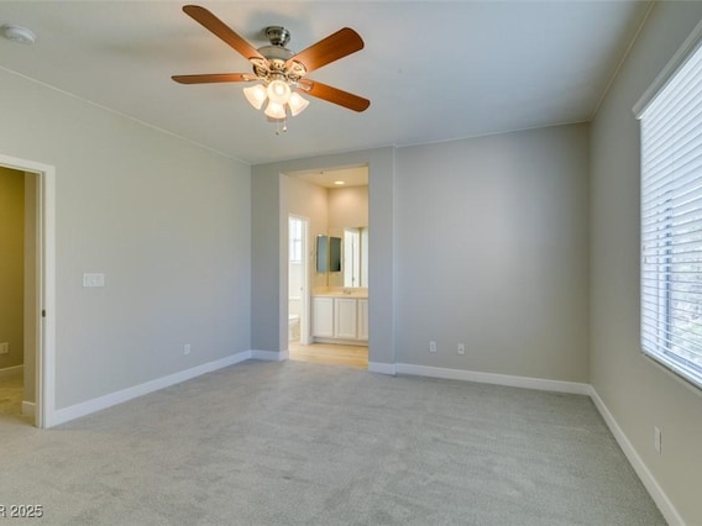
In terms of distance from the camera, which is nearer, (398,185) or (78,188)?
(78,188)

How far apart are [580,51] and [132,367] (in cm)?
471

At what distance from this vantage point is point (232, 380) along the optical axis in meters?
4.28

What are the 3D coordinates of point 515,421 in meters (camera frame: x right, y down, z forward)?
(1.40, 1.34, 3.04)

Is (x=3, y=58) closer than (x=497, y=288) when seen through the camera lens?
Yes

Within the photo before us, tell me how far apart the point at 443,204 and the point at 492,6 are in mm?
2419

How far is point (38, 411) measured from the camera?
3098 mm

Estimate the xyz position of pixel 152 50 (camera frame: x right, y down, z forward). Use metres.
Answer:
(-1.33, -1.44, 2.55)

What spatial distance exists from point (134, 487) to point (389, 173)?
3.77 meters

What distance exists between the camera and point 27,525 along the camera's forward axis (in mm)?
1951

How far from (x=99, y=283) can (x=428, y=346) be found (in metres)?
3.47

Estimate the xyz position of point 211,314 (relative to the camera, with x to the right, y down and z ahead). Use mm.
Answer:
(-1760, 655, 4772)

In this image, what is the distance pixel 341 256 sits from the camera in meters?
6.96

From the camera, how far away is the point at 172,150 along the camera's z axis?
166 inches

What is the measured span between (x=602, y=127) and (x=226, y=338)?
4.84 metres

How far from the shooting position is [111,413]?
3.39m

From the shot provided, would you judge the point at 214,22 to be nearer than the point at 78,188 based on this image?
Yes

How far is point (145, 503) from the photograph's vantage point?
2.10m

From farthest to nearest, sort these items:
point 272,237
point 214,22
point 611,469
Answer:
1. point 272,237
2. point 611,469
3. point 214,22

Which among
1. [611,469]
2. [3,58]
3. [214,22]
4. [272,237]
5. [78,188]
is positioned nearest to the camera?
[214,22]

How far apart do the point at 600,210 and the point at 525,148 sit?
1086mm

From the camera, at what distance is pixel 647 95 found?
6.67 ft

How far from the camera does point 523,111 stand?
344cm
